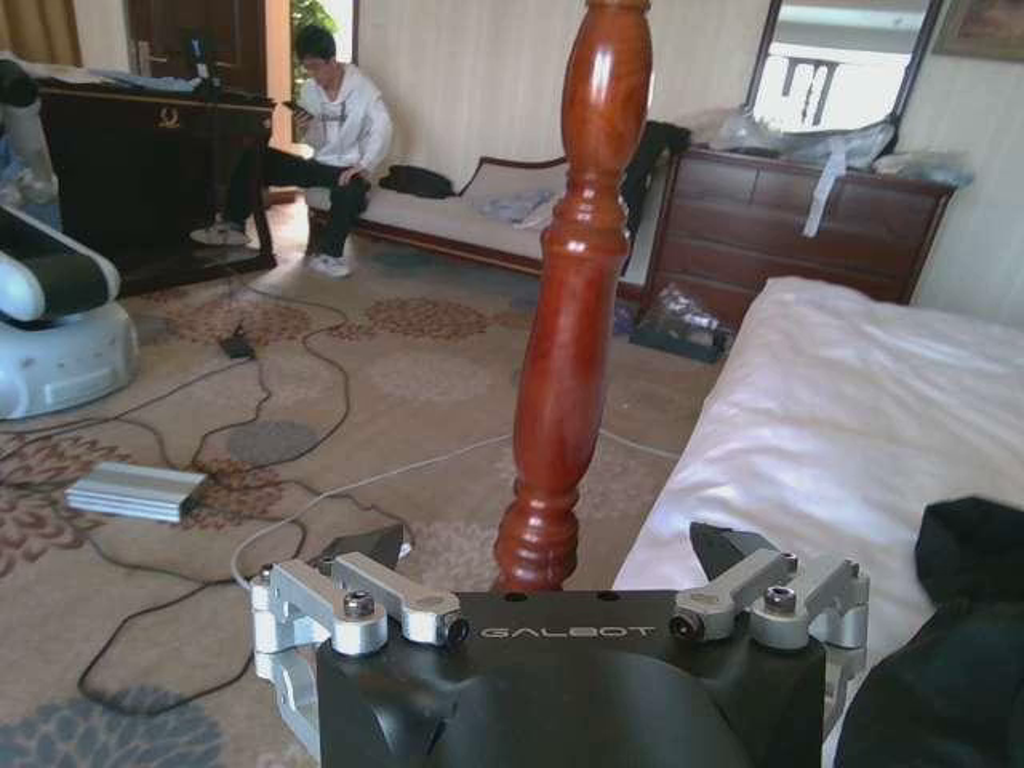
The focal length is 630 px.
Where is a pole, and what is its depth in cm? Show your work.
Pixel: (575, 320)
Endpoints: (539, 290), (614, 301)
Span in the image = sqrt((614 - 539)^2 + (301 - 290)^2) = 76 px
Real span: about 7.5 cm
Distance from the camera = focal length * real span / span in the image = 630 * 7.5 / 76 = 62.2 cm
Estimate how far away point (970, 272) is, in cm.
303.0
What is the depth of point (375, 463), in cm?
175.3
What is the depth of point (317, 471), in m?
1.67
